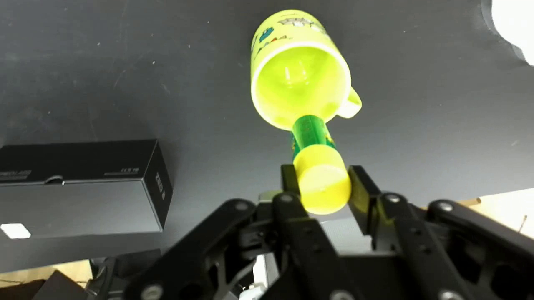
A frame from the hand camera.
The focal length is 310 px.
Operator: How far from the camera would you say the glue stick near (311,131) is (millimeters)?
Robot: Roughly 195mm from the viewpoint.
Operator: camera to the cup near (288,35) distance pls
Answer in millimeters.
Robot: Its depth is about 255mm.
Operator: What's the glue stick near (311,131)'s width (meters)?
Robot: I'd say 0.026m.
